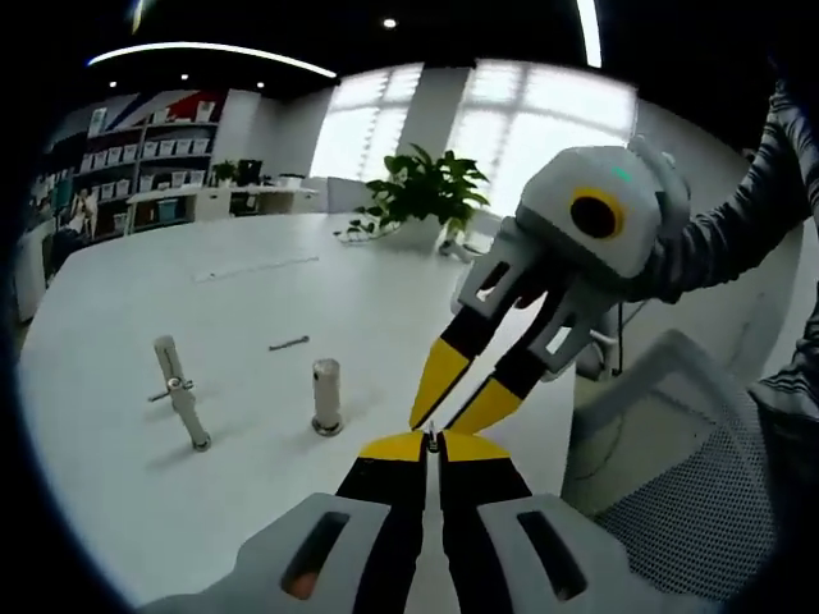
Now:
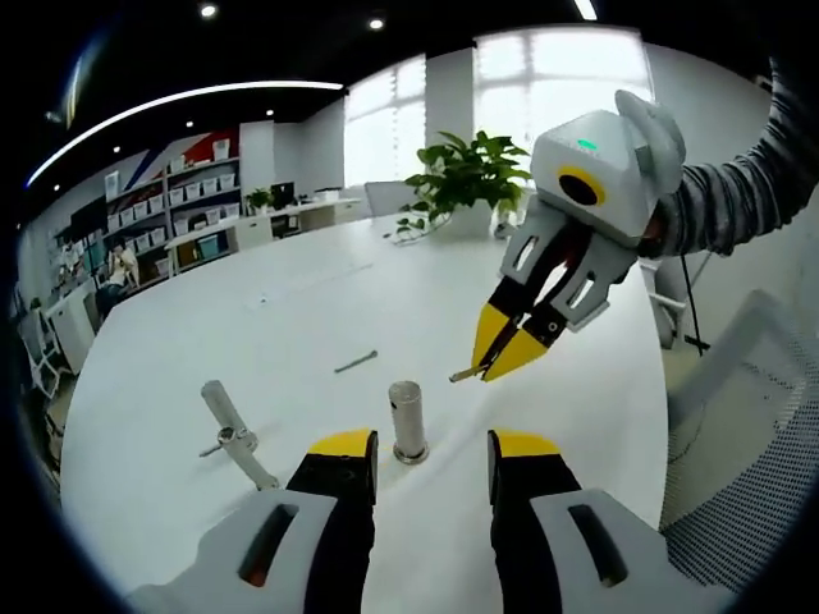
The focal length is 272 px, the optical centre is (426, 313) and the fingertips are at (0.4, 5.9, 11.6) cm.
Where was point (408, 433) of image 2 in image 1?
[325, 407]
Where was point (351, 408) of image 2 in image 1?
[280, 383]
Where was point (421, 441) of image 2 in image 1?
[336, 416]
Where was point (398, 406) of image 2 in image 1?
[320, 379]
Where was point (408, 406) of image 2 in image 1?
[328, 379]
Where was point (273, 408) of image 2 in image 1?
[212, 372]
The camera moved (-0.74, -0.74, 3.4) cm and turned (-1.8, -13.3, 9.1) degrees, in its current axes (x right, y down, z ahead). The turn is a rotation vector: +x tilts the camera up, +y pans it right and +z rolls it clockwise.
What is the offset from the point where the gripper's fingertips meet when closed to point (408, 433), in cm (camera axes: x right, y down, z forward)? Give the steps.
In image 1: (325, 407)
Lens distortion: small
With the camera's turn undone = (325, 407) rotated by (1.8, 13.3, -9.1) degrees = (407, 402)
Disparity in y = 402 - 433 = -31 px
Pixels from centre = 402 - 313 = 89 px
Depth = (focal length * move down - pixels from centre * move ahead) / disparity = (272 * (-0.74) - 89 * 3.4) / (-31) = (-201.28 - 302.6) / (-31) = -503.88 / (-31) = 16.3 cm
Right of the camera ~ -1.2 cm
Down from the camera ~ 7.7 cm
From the fingertips = (right, down, depth) - fingertips = (-1.2, 7.7, 16.3) - (0.4, 5.9, 11.6) = (-1.6, 1.8, 4.7) cm
Between the fingers? no
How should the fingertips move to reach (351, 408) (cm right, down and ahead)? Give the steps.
In image 1: (280, 383)
Lens distortion: too large to triangulate
Depth ~ 22.2 cm
Right of the camera ~ -6.6 cm
Down from the camera ~ 8.3 cm
From the fingertips = (right, down, depth) - fingertips = (-6.6, 8.3, 22.2) - (0.4, 5.9, 11.6) = (-7.0, 2.4, 10.6) cm
Between the fingers? no
